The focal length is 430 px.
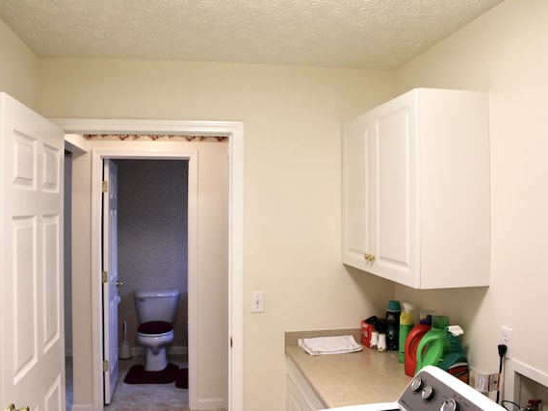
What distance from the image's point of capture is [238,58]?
2.18m

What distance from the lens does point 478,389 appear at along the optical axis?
154 cm

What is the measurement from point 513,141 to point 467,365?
35.9 inches

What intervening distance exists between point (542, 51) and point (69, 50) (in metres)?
1.99

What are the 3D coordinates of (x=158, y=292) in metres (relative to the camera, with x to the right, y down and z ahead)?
(-1.24, 0.93, 4.53)

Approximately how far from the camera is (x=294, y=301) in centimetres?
232

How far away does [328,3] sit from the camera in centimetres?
159

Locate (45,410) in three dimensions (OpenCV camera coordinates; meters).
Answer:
(-0.98, 0.88, 1.80)

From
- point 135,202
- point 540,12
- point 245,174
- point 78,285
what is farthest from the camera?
point 135,202

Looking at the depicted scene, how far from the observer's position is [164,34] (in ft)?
6.11

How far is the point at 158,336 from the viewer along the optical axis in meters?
4.13

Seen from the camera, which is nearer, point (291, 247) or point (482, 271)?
point (482, 271)

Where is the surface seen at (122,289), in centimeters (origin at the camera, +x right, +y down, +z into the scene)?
(-169, 94, 473)

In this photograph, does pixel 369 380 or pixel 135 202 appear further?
pixel 135 202

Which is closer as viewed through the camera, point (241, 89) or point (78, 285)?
point (241, 89)

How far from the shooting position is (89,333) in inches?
126

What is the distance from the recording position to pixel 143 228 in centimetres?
474

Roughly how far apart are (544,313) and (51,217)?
1.95 metres

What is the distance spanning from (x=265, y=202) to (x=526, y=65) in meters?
1.31

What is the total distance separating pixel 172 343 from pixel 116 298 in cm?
124

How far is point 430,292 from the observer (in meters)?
2.10

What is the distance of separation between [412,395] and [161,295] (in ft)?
11.9

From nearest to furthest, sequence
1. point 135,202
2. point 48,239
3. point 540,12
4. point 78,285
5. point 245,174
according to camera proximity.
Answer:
point 540,12
point 48,239
point 245,174
point 78,285
point 135,202
